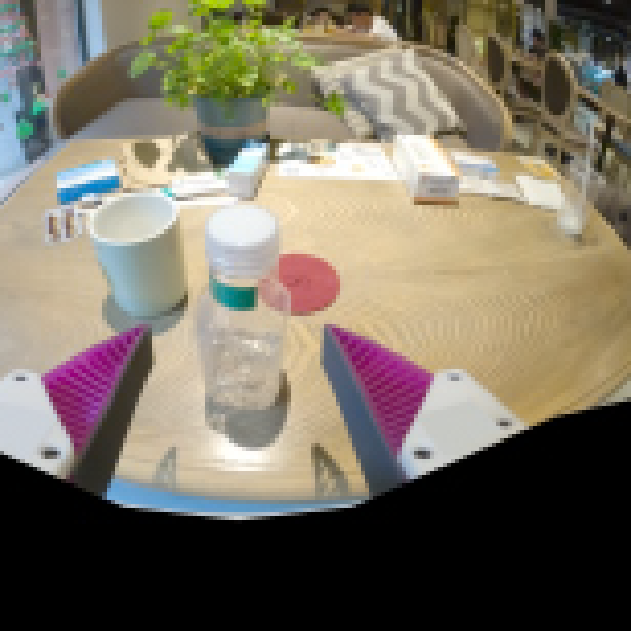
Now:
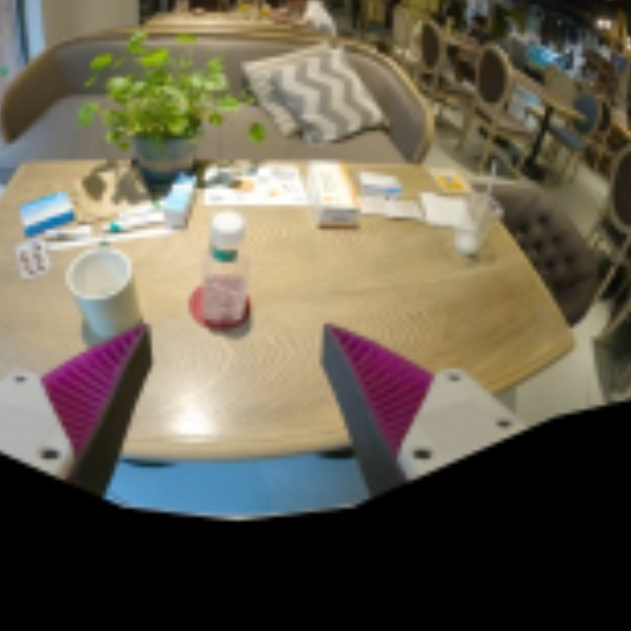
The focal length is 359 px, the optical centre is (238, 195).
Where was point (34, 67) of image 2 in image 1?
[93, 67]
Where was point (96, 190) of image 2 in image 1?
[149, 157]
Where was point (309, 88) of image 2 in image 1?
[382, 88]
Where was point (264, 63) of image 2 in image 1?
[334, 67]
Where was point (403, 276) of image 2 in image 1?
[516, 255]
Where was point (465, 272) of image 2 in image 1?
[574, 253]
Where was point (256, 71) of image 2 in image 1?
[326, 74]
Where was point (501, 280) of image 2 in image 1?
[608, 263]
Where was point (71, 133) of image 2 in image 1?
[130, 130]
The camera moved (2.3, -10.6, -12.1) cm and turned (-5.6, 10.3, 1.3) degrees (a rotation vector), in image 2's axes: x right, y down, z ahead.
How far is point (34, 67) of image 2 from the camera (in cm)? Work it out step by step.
Same point in image 1: (93, 67)
Lens distortion: too large to triangulate
Estimated depth: about 134.6 cm
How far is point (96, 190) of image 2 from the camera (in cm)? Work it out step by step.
Same point in image 1: (149, 157)
Lens distortion: too large to triangulate
Estimated depth: about 66.0 cm
